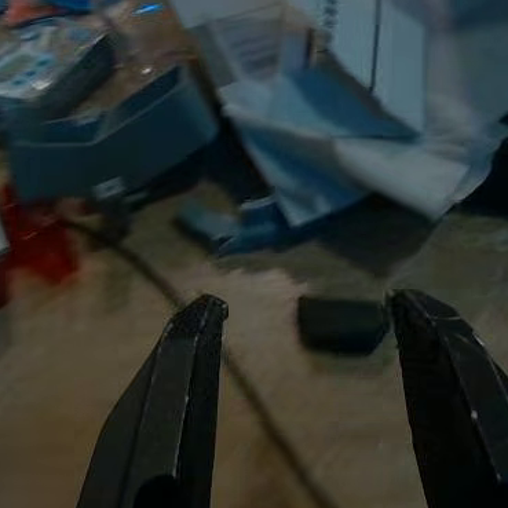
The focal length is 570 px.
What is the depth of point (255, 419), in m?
0.185
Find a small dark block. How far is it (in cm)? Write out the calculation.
Location: (343, 324)
Opposite edges: (340, 354), (345, 299)
Apparent span = √((345 - 340)² + (354 - 299)²) = 55 px
True span ≈ 1.9 cm
Depth = focal length · true span / apparent span = 570 · 1.9 / 55 = 19.7 cm
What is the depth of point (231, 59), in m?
0.255
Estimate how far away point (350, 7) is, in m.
0.230
